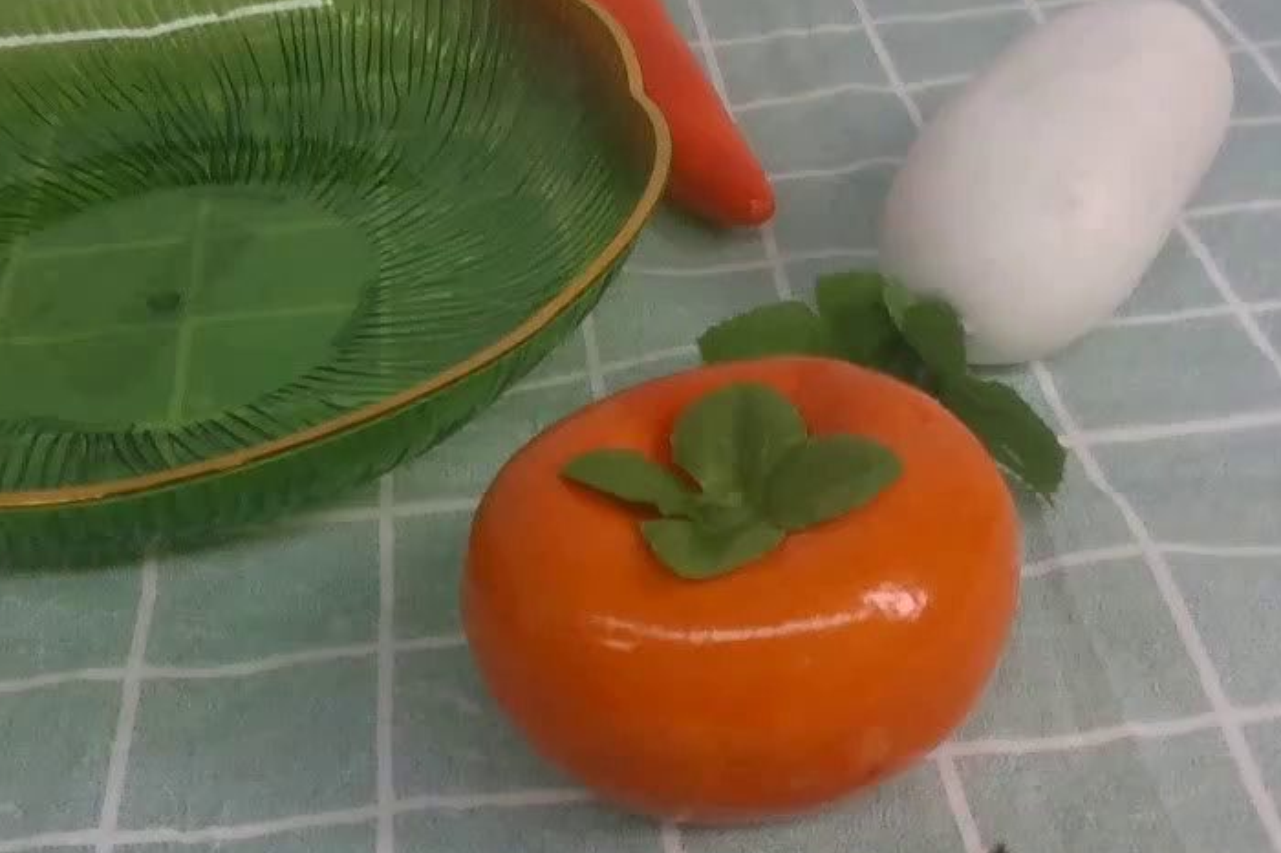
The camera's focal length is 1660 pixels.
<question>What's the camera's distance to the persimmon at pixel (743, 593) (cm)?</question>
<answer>23.7 cm</answer>
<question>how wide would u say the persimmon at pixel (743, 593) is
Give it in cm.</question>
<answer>8.5 cm</answer>
